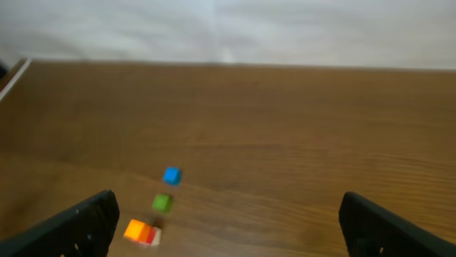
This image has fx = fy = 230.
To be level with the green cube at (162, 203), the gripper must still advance 25.4 cm.
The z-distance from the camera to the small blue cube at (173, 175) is 48.5 cm.
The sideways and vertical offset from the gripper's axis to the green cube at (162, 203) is 13.0 cm to the left and 26.3 cm down.
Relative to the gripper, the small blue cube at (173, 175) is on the left.
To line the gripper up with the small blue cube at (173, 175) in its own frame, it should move 11.7 cm to the left and 23.7 cm down.
